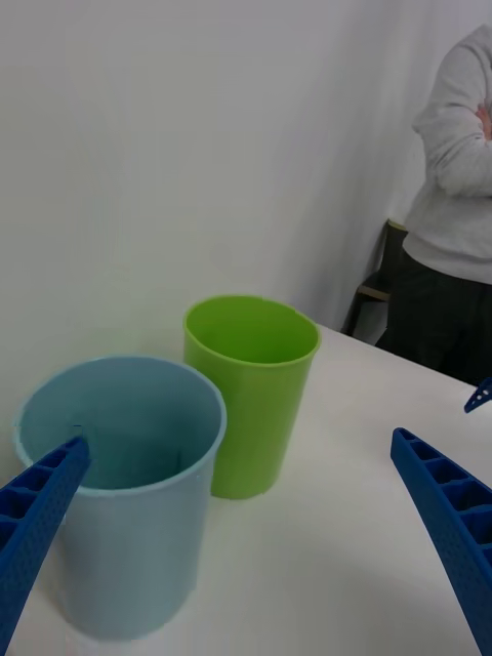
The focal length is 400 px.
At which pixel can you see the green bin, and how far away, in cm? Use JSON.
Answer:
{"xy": [250, 383], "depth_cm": 42.5}

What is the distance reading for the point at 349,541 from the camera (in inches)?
19.45

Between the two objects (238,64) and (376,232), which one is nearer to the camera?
(238,64)

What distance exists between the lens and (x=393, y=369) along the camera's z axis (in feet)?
2.769

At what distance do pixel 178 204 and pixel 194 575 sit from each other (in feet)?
1.466

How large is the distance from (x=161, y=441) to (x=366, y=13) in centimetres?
90.2

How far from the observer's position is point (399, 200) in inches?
62.31

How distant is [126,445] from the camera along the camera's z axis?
43.5 centimetres

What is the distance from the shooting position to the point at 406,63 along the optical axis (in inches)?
43.00

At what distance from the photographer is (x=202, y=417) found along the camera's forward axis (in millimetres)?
382

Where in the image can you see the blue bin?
(127, 482)

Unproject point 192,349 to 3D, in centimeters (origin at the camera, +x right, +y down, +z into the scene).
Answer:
(-5.7, 2.1, 43.9)

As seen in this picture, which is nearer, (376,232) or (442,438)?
(442,438)

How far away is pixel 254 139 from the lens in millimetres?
640

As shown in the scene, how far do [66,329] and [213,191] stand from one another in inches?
11.65

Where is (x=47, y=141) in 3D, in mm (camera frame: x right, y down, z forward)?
(-182, -174, 370)

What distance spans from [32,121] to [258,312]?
0.330 meters

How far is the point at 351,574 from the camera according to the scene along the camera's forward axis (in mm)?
458

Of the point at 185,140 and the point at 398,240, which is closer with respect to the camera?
the point at 185,140
